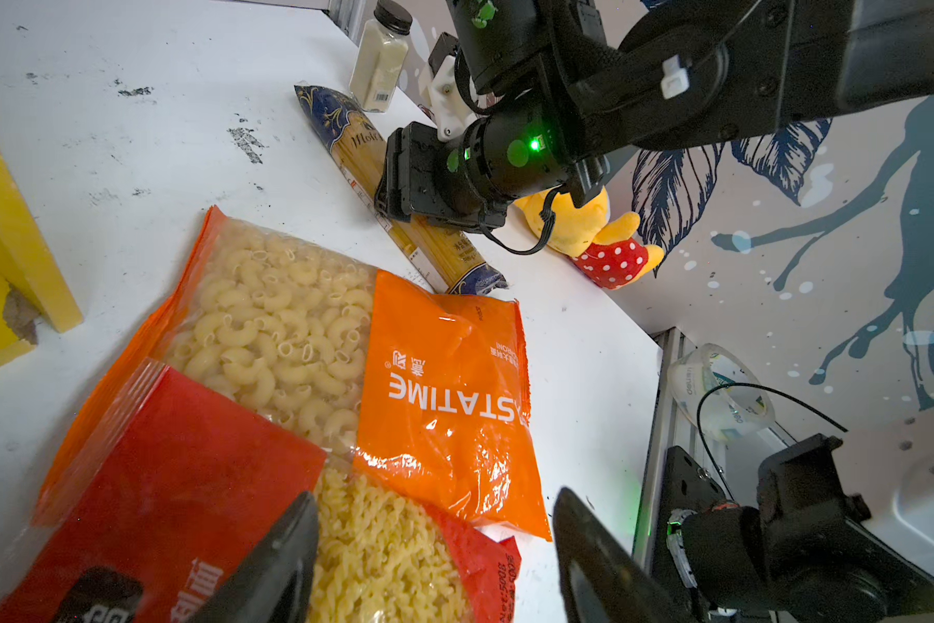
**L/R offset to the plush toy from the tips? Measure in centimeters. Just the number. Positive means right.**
21.4

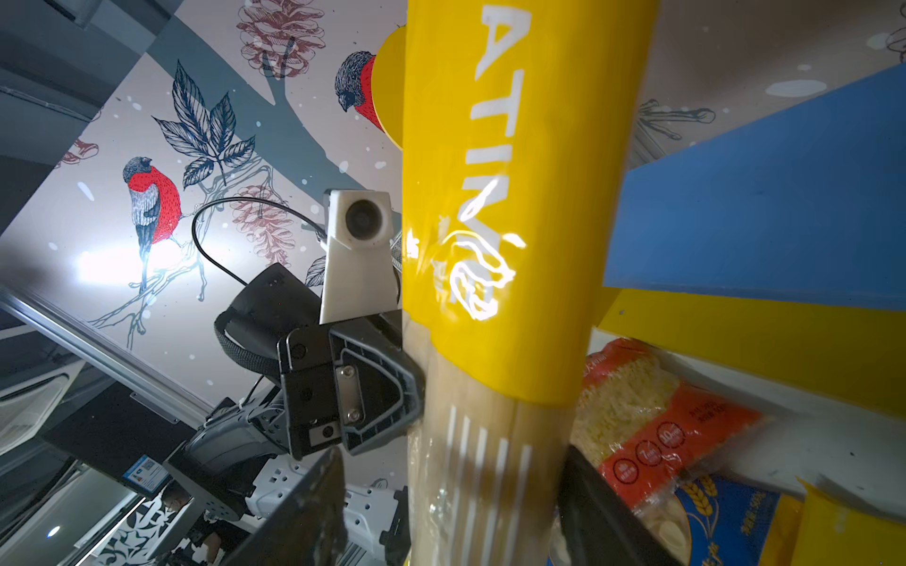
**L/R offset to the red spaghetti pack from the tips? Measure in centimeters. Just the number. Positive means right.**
19.4

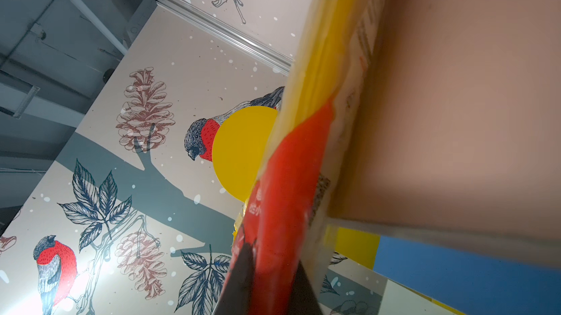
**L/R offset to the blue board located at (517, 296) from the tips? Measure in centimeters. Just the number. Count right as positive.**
26.1

